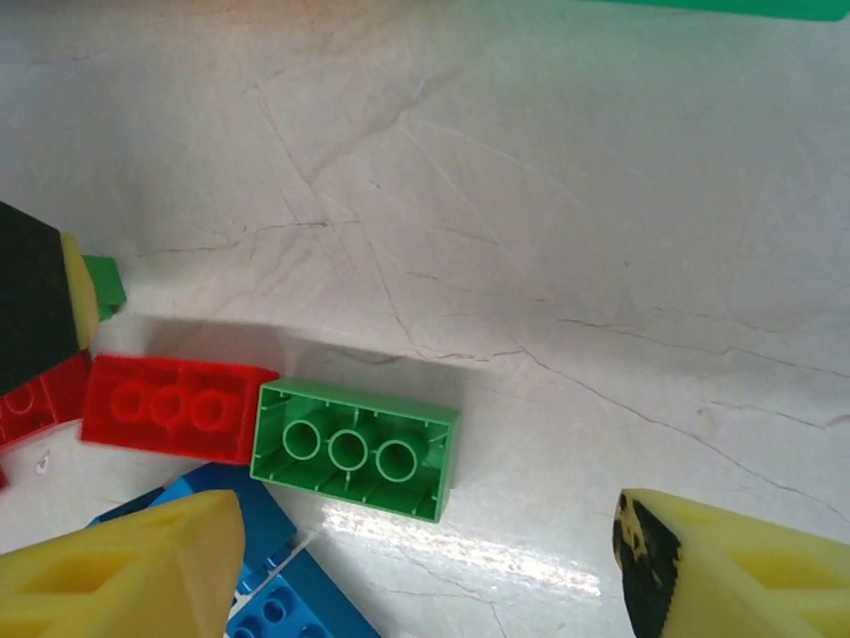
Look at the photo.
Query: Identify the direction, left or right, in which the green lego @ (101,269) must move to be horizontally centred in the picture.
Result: right
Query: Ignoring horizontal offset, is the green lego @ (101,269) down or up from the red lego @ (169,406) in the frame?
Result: up
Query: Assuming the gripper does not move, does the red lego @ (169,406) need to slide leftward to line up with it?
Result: no
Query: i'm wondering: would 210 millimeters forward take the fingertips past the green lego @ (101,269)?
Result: yes
